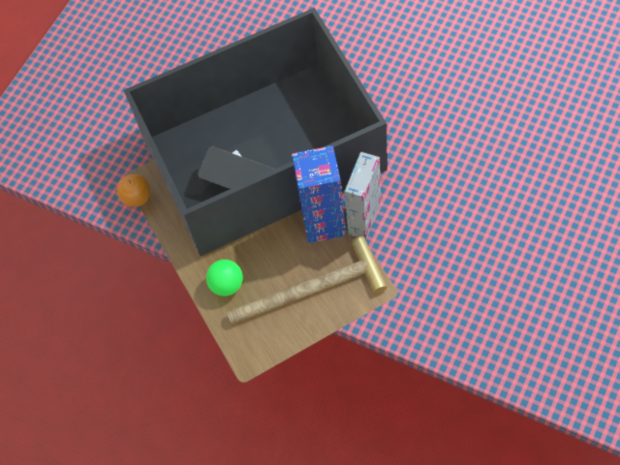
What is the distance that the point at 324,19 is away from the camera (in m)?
2.21

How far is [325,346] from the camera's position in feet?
8.89

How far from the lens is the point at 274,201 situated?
1.93m

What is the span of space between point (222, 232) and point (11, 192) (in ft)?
1.54

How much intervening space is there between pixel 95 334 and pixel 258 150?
0.95m

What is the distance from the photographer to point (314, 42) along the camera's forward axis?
2.08 metres

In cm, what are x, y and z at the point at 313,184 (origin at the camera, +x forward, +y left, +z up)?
(178.3, -0.6, 8.2)

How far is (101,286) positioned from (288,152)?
0.98 metres

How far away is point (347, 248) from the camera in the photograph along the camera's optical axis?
1.96m

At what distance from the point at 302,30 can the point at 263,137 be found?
0.22 metres

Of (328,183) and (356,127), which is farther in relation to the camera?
(356,127)

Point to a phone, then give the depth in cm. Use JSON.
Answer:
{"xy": [229, 169], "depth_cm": 199.3}

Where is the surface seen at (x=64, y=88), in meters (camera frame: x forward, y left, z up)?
(2.177, 0.513, 0.301)

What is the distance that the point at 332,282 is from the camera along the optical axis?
1.91 meters

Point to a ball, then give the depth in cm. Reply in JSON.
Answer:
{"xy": [224, 277], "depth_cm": 188.3}

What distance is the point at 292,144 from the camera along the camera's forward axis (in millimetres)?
2070

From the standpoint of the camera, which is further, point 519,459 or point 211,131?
point 519,459

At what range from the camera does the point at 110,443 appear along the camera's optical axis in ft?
8.65

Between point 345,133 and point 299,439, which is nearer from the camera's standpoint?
point 345,133
